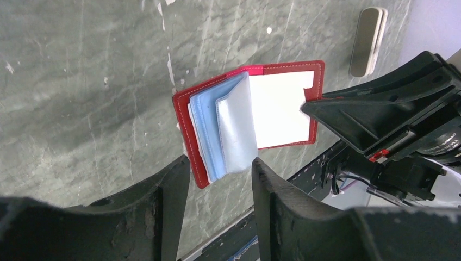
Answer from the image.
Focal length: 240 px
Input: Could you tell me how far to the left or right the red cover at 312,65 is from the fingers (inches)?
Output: Maybe 3.3 inches to the right.
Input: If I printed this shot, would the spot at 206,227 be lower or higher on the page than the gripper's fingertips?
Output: In the shot, the spot at 206,227 appears lower than the gripper's fingertips.
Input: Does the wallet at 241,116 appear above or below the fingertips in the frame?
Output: In the frame, the wallet at 241,116 is above the fingertips.
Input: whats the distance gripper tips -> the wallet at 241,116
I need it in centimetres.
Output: My estimate: 7.7 centimetres.
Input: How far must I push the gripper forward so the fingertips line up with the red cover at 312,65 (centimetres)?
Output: About 10.9 centimetres.
